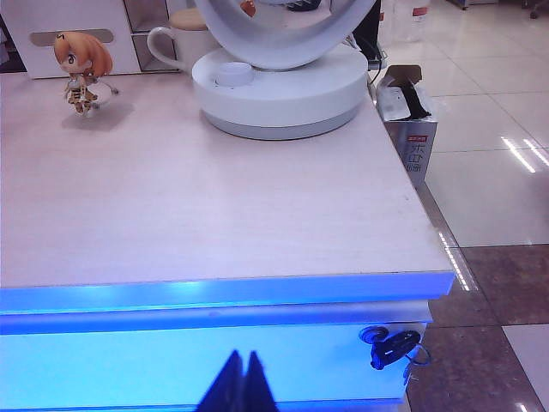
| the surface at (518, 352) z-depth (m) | 0.993 |
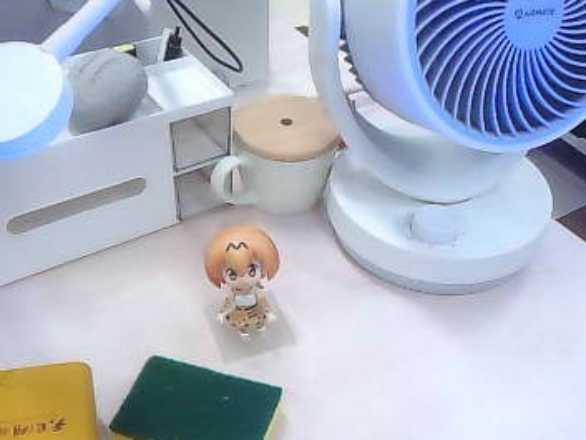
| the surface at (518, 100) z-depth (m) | 0.558 |
